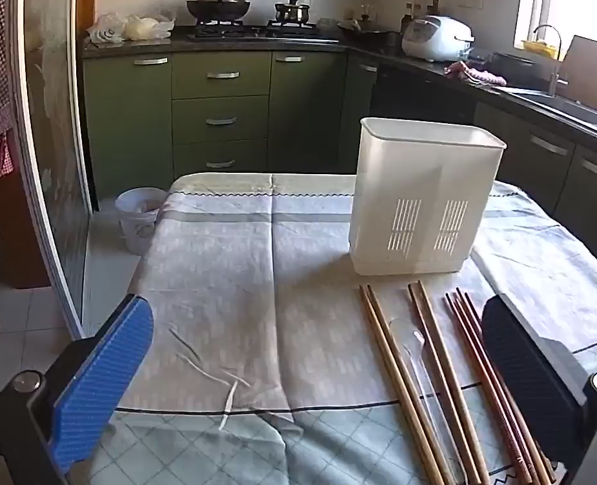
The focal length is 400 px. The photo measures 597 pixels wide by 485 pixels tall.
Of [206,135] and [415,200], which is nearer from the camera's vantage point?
[415,200]

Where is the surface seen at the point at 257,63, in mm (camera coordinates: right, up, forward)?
(-194, 818, 1691)

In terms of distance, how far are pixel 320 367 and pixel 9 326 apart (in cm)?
133.9

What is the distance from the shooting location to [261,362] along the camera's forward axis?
32.1cm

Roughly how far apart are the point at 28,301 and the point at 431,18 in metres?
2.057

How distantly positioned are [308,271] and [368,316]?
0.286ft

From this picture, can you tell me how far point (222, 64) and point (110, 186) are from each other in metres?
0.796

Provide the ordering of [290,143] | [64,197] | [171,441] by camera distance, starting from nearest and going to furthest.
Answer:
[171,441] < [64,197] < [290,143]

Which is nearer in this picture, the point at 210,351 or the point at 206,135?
the point at 210,351

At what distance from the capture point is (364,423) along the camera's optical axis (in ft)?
0.903

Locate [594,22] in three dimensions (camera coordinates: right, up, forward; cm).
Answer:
(127.1, 89.5, 114.7)

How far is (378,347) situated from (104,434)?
0.237 meters

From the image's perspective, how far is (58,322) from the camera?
118.9 centimetres

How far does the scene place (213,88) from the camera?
168.5cm

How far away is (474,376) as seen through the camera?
0.311 metres

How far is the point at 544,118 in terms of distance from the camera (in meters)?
0.922

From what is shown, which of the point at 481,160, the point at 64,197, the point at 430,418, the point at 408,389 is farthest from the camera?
the point at 64,197

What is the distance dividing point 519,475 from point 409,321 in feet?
0.609

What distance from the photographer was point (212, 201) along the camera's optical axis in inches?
21.26

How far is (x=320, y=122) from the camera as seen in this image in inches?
78.41

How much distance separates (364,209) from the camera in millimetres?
381

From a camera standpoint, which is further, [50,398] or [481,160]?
[481,160]

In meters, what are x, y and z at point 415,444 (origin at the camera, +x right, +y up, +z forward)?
(0.083, -0.153, 0.259)
